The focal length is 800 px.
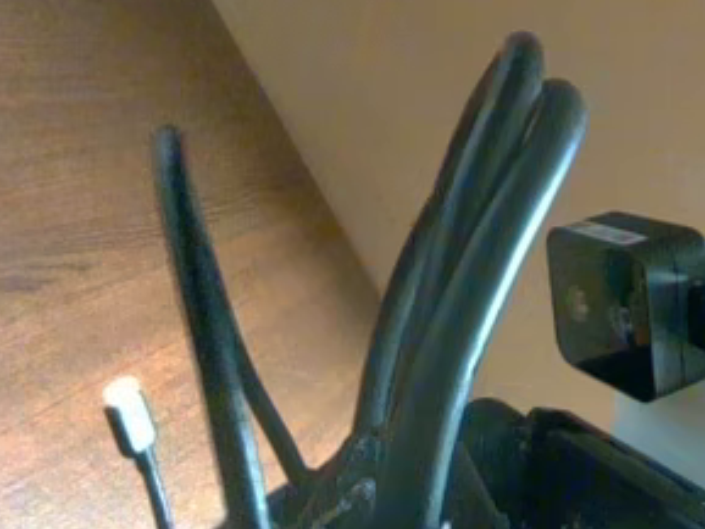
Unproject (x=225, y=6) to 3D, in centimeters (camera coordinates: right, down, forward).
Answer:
(-14.7, -30.3, 91.8)

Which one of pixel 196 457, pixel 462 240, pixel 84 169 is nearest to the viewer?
pixel 462 240

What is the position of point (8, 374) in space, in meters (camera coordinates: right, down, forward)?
(-0.206, 0.065, 0.501)

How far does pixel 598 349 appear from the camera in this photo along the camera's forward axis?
21.1cm

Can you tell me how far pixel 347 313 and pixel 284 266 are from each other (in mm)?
94

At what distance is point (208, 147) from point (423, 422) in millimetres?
726

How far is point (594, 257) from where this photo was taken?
0.673 ft

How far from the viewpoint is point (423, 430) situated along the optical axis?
0.259ft

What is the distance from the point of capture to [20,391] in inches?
19.84

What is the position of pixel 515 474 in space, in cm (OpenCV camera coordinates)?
(4.7, 6.0, 22.9)

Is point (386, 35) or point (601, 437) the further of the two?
point (386, 35)

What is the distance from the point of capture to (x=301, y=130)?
35.96 inches

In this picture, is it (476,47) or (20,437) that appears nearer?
(20,437)

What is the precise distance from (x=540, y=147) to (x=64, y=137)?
1.980 feet

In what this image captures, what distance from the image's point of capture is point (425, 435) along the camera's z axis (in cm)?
7.9

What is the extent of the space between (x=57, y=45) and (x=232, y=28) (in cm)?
28.9

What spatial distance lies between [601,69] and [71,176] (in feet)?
1.665

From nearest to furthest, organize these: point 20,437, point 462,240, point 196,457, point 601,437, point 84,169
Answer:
point 462,240 < point 601,437 < point 20,437 < point 196,457 < point 84,169

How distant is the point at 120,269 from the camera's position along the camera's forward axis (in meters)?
0.615

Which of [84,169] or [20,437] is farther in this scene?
[84,169]

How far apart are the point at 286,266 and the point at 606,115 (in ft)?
1.173

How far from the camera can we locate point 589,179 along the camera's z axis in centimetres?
80.3

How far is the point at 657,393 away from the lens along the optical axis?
196mm
